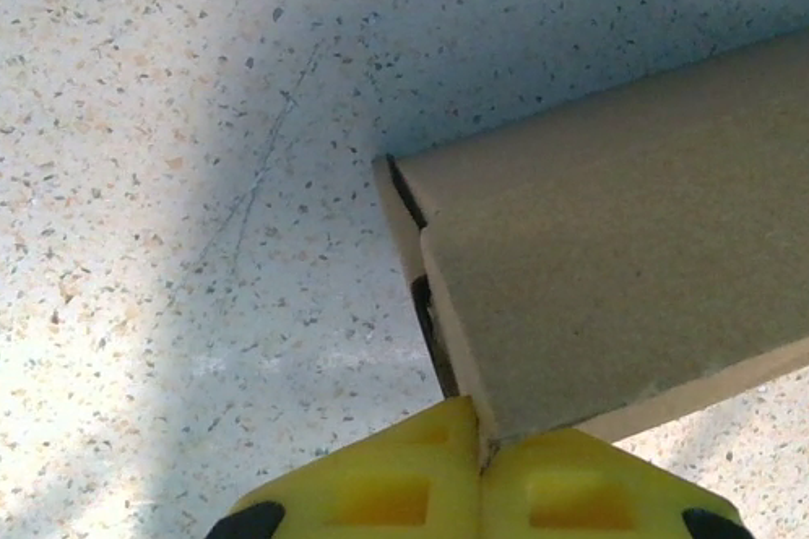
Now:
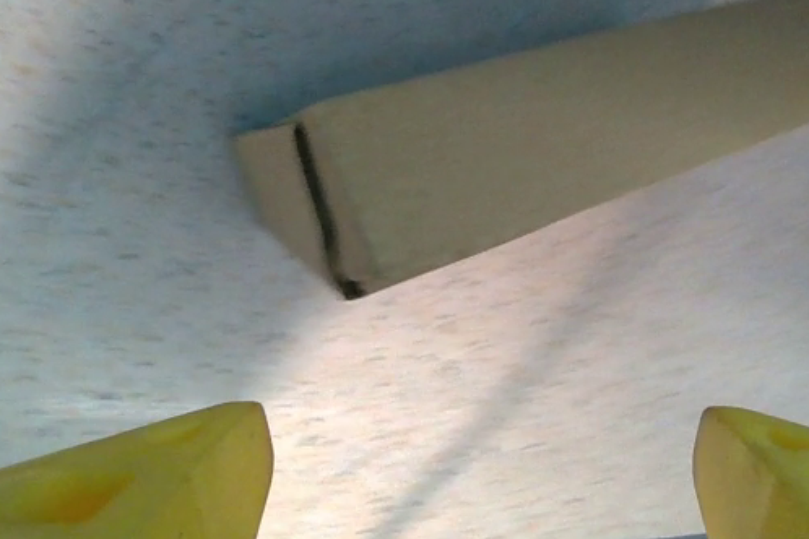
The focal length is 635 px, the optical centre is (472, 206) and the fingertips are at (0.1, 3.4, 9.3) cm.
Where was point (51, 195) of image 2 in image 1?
[223, 277]
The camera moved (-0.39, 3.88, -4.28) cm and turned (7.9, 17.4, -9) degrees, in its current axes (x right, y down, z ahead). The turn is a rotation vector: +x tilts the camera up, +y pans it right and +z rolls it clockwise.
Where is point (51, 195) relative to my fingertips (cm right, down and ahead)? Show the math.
Same point in image 1: (223, 277)
Lens distortion: small
Without the rotation = (223, 277) rotated by (-7.9, -17.4, 9) degrees = (-67, 325)
Parallax in y = 325 − 195 = 130 px
Pixels from centre = 325 − 206 = 119 px
Depth = (focal length × move down − pixels from centre × move ahead) / parallax = (635 × 3.88 − 119 × (-4.28)) / 130 = (2463.8 − (-509.32)) / 130 = 2973.12 / 130 = 22.9 cm
Right of the camera ≈ -15.4 cm
Down from the camera ≈ -0.4 cm
Offset = (right, down, depth) − fingertips = (-15.4, -0.4, 22.9) − (0.1, 3.4, 9.3) = (-15.5, -3.8, 13.6) cm
If I closed now, would that point be between the fingertips? no
